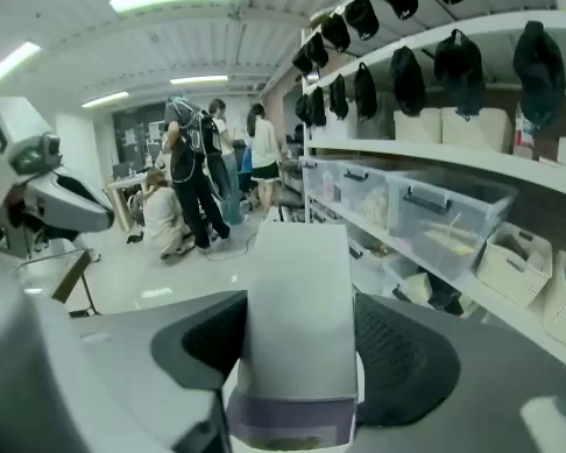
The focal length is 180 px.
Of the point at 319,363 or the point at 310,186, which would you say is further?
the point at 310,186

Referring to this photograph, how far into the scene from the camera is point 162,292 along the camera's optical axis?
129.2cm

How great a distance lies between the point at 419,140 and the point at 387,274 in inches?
25.08

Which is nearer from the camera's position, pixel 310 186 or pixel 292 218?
pixel 310 186

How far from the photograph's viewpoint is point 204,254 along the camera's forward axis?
1.773 m

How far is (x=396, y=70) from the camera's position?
0.381 metres

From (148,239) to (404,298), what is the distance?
6.506 feet

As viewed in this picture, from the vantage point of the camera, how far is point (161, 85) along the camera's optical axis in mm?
3007

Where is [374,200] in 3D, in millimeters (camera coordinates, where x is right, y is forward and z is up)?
(448, 782, 121)

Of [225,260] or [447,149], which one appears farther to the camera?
[225,260]

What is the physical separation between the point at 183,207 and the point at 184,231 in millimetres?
333

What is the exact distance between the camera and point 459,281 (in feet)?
1.364

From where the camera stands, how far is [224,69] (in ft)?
9.418

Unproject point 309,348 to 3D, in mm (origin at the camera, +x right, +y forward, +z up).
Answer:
(12, 79, -62)

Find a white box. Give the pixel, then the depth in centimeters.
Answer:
(295, 298), 8.9 centimeters

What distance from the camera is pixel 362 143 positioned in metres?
0.767

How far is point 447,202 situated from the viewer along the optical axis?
1.252ft

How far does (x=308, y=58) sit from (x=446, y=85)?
0.999m
